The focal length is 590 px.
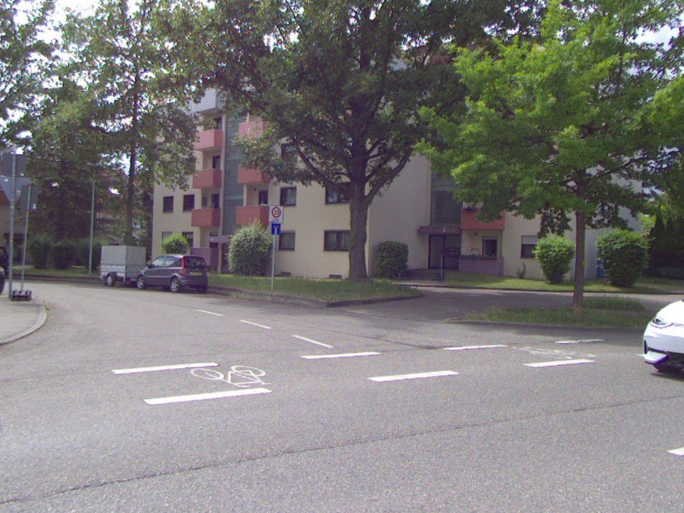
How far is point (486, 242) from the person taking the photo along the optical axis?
39.4 metres

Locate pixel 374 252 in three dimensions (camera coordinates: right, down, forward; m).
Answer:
(1.75, -0.24, 34.55)

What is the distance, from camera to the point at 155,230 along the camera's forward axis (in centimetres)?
4630

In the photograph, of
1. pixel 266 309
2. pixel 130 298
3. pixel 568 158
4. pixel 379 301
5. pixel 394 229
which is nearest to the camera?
pixel 568 158

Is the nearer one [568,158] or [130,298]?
[568,158]

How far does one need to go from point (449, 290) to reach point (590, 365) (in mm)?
15385

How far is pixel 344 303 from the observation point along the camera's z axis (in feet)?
59.7

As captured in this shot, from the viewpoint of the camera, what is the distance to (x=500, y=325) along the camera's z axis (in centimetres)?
1413

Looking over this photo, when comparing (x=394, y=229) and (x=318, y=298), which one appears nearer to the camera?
(x=318, y=298)

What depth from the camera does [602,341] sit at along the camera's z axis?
12.3 meters

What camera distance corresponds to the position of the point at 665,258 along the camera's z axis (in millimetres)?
42498

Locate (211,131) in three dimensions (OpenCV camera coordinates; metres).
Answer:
(-9.25, -8.47, 41.09)

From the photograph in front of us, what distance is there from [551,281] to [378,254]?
875 centimetres

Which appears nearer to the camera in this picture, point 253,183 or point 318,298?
point 318,298

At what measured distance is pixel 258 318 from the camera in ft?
44.3

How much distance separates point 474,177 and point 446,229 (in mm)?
22497

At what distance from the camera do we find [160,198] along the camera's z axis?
46.0 metres

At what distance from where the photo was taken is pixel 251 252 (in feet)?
115

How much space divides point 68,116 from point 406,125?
15177 millimetres

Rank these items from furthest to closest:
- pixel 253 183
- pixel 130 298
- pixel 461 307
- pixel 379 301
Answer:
pixel 253 183
pixel 379 301
pixel 461 307
pixel 130 298

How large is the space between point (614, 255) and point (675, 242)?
45.5 ft

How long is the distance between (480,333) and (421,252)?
26.1 metres

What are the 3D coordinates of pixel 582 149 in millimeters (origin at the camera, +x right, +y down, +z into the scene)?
(5412, -2355, 14527)
